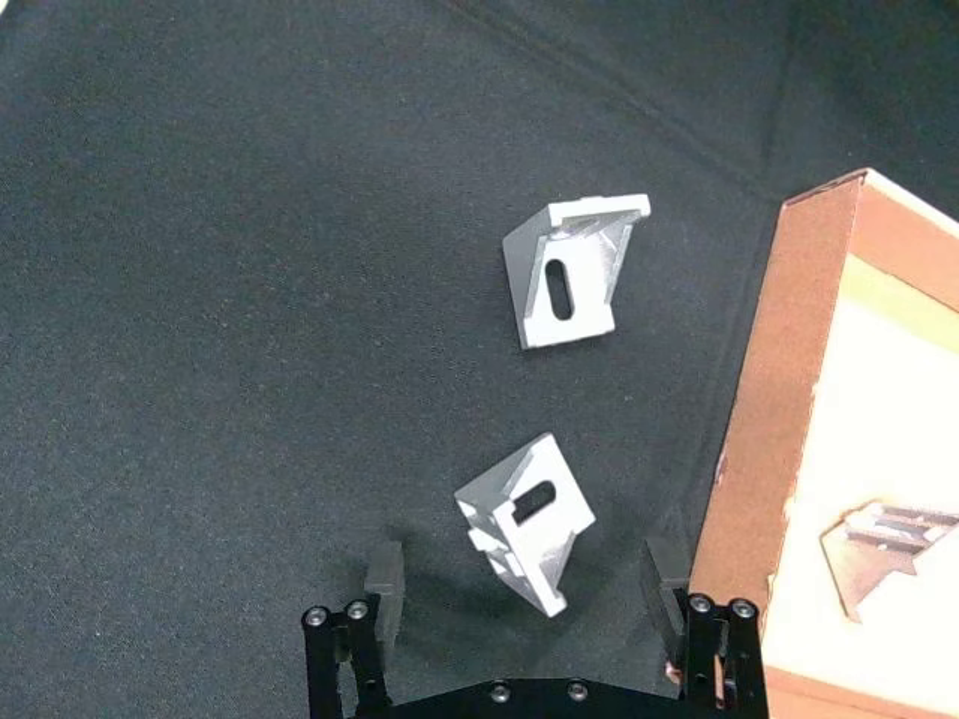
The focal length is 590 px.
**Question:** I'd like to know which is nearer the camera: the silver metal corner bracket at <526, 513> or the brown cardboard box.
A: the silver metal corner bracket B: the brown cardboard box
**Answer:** A

